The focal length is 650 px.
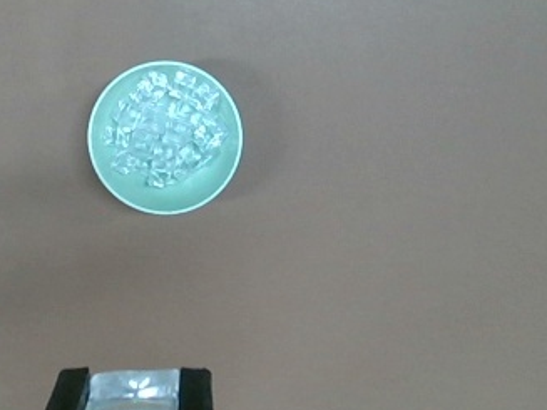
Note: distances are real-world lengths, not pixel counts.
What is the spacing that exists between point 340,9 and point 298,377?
1.197ft

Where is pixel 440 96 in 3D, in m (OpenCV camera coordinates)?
(0.154, -0.102, 0.628)

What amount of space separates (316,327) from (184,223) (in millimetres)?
170

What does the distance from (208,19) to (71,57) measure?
0.13m

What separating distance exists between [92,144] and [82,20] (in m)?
0.12

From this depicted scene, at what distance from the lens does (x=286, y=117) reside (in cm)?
61.6

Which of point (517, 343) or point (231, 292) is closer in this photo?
point (231, 292)

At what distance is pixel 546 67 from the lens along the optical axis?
0.63 meters

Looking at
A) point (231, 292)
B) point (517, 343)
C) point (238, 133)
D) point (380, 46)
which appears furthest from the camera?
point (517, 343)

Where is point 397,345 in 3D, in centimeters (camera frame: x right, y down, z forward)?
(12.1, 14.0, 68.3)

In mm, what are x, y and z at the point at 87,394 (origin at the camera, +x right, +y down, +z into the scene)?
(-43, 44, 147)

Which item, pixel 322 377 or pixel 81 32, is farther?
pixel 322 377

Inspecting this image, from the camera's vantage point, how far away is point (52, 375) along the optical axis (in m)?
0.65

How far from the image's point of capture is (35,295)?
0.63 meters

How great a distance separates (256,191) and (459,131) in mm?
198

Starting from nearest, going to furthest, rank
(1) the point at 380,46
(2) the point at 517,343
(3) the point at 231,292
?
(1) the point at 380,46 < (3) the point at 231,292 < (2) the point at 517,343

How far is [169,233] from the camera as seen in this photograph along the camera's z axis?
628mm

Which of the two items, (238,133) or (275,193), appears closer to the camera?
(238,133)

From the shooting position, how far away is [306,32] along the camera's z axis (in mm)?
599

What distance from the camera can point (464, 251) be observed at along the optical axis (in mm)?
667

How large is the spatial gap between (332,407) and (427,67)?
0.35 meters

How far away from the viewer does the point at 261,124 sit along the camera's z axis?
61.4 cm

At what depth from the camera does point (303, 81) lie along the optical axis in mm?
609
